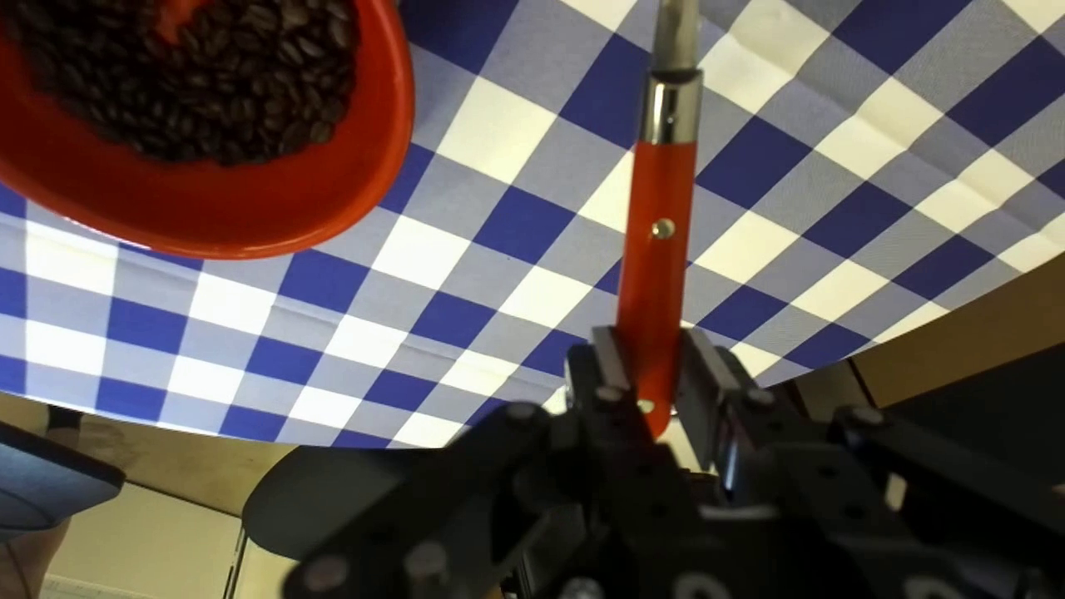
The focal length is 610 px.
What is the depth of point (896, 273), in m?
0.366
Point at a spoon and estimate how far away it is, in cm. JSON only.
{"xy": [661, 215], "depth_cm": 14.6}
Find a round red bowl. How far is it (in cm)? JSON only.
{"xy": [199, 208], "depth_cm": 25.5}
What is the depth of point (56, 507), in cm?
53.2
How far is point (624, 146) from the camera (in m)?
0.288
